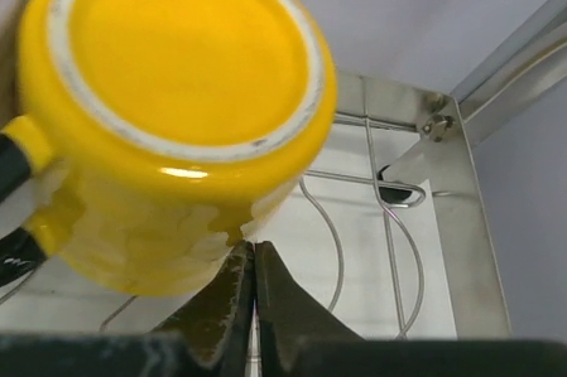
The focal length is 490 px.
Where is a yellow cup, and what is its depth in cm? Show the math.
Pixel: (177, 76)
Endpoints: (19, 90), (270, 212)
Size in pixels = √((270 - 19)² + (212 - 90)²) = 279 px
True size ≈ 6.4 cm
Depth = focal length × true size / size in pixels = 490 × 6.4 / 279 = 11.2 cm
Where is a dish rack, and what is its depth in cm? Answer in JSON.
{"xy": [399, 262], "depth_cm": 27.2}
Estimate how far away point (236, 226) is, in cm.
12.4
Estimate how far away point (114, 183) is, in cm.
10.4
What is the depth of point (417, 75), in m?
0.315
